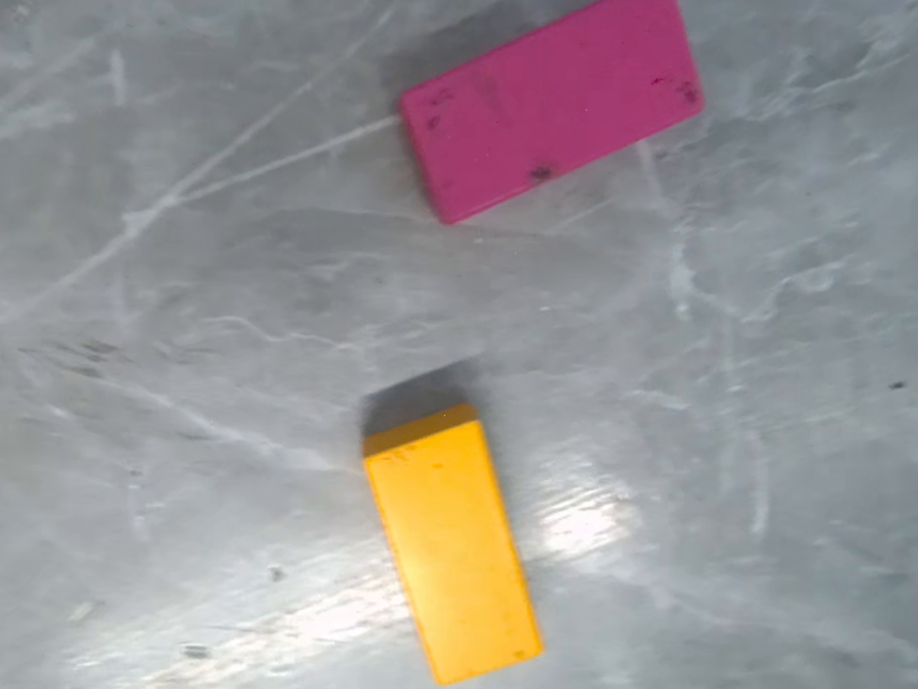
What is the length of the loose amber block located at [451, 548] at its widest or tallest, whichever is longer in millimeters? 62 millimeters.
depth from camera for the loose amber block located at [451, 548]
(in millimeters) 163 millimeters.
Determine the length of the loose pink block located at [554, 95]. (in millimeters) 62 millimeters.
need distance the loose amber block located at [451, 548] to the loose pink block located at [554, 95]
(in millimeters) 99 millimeters.
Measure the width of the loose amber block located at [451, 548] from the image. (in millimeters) 29 millimeters.
